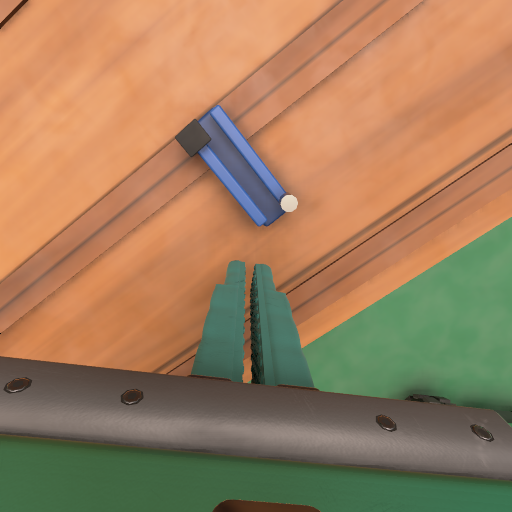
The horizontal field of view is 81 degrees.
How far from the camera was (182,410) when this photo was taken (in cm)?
6.4

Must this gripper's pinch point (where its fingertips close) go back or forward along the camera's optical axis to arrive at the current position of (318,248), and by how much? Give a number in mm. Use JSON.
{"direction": "forward", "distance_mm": 33}

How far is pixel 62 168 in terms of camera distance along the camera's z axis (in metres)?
0.22

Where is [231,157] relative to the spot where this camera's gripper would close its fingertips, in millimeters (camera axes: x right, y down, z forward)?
(-12, -86, 5)

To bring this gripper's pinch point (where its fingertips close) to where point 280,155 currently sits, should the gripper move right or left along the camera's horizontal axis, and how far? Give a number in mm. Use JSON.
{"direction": "right", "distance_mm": 24}

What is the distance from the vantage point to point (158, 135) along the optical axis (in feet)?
0.70

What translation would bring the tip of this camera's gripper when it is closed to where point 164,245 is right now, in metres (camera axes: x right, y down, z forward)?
(-0.067, -0.024, 0.030)

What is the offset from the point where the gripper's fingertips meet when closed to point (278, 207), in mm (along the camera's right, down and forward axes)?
(23, -52, 17)

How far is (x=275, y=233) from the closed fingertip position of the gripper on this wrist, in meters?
0.05

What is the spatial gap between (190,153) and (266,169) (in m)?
0.05

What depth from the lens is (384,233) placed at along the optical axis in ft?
0.77

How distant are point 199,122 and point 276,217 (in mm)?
86

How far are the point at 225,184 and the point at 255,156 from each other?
1.13 inches

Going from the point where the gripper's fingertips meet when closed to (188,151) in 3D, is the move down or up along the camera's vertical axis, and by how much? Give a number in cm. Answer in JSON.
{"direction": "up", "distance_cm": 8.3}

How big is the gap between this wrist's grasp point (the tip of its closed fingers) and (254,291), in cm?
3.0

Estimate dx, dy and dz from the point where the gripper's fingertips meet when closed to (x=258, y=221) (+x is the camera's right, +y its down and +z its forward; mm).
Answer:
(8, -40, 4)

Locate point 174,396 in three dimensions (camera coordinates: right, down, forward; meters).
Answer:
(-0.019, 0.032, 0.068)

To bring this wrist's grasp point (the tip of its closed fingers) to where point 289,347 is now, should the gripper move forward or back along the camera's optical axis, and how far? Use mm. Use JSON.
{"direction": "back", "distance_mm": 95}

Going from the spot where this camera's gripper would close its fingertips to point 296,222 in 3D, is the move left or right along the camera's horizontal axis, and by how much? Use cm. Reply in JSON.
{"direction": "right", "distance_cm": 3.8}

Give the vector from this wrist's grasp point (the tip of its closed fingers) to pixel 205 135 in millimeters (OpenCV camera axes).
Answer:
(-26, -92, -18)
